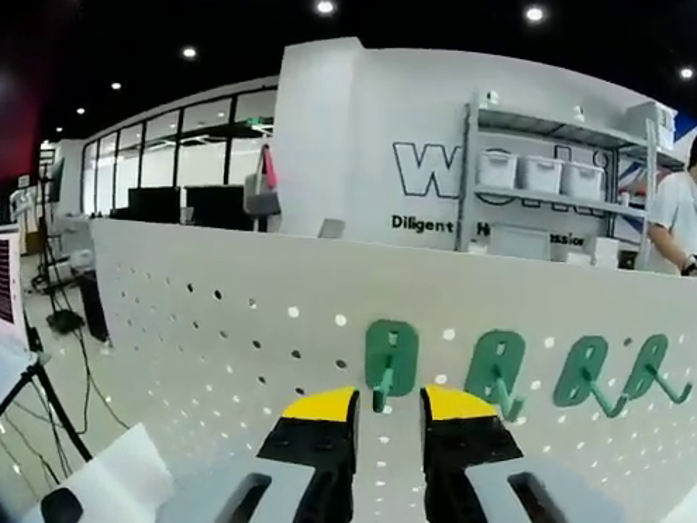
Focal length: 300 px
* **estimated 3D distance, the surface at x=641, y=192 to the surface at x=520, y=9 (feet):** 6.1
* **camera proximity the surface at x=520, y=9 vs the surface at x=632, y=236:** surface at x=520, y=9
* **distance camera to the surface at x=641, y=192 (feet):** 4.9
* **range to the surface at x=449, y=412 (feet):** 0.3
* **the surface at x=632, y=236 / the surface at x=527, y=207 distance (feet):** 3.9
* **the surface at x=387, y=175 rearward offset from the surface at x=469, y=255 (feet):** 7.7
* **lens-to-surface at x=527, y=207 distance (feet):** 6.9
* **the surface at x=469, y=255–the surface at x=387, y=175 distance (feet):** 8.1
